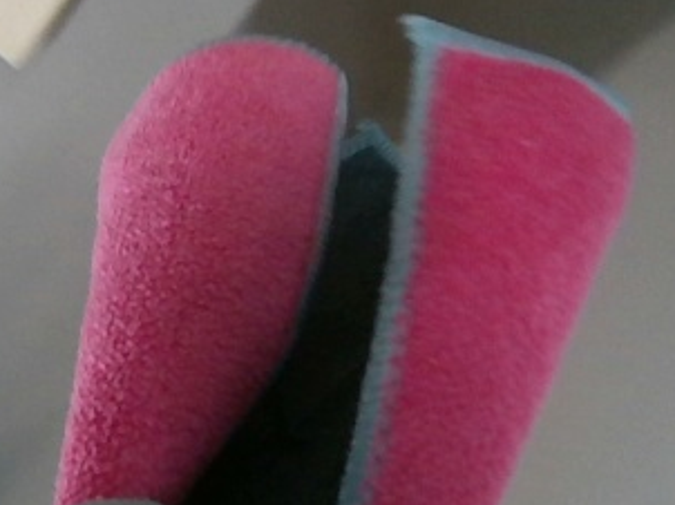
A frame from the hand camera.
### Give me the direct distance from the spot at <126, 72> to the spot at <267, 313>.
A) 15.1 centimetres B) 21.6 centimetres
B

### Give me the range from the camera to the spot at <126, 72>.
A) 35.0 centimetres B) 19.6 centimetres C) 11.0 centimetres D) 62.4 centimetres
A

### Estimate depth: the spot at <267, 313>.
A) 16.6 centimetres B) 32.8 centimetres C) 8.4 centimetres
A

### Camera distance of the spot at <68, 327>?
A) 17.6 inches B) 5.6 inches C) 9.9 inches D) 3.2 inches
A

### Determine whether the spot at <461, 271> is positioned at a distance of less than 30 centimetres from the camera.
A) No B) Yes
B

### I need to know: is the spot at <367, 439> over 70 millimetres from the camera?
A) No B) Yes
B

